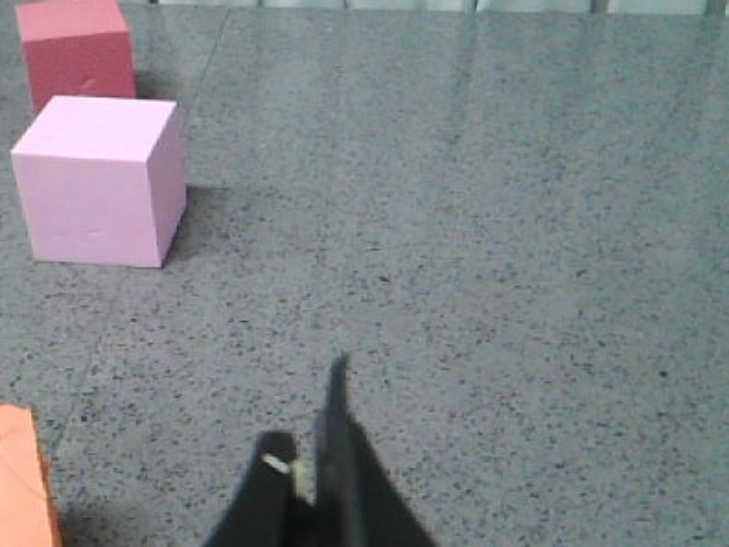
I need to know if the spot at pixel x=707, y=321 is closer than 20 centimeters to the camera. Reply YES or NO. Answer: NO
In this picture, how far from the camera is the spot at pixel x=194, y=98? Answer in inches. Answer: The camera is 22.7 inches from the spot at pixel x=194, y=98.
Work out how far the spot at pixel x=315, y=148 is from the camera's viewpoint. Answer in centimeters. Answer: About 53.1 centimeters.
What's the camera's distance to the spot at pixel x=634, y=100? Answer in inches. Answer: Estimated at 23.4 inches.
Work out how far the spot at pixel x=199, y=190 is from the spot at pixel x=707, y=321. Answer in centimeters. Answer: I'd say 26.0 centimeters.
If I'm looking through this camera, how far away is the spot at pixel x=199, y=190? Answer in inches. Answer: Somewhere near 19.2 inches.
